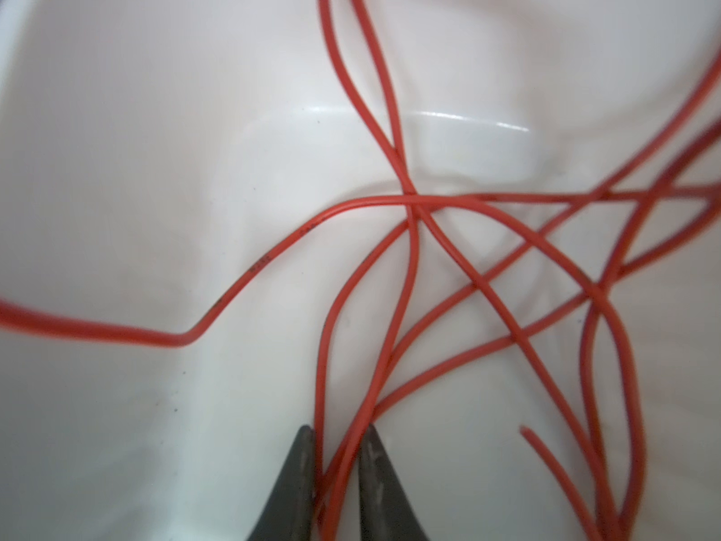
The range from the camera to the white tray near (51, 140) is 5 centimetres.
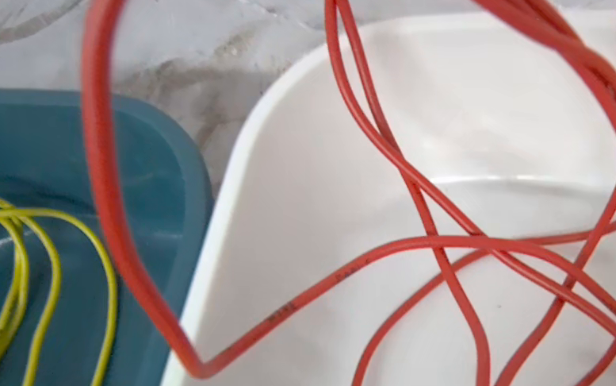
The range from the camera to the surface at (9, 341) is 25 centimetres.
